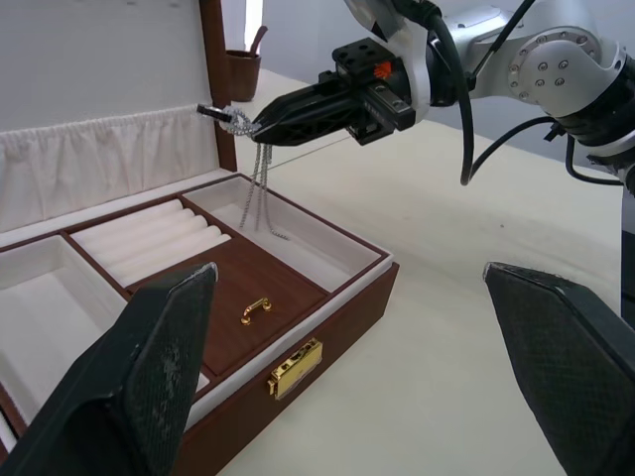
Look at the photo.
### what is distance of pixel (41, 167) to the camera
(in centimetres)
25.0

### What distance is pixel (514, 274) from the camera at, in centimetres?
8.8

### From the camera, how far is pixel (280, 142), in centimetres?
26.2

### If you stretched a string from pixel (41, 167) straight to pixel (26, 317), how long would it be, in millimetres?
99

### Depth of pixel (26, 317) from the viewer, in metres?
0.210

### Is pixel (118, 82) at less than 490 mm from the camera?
yes

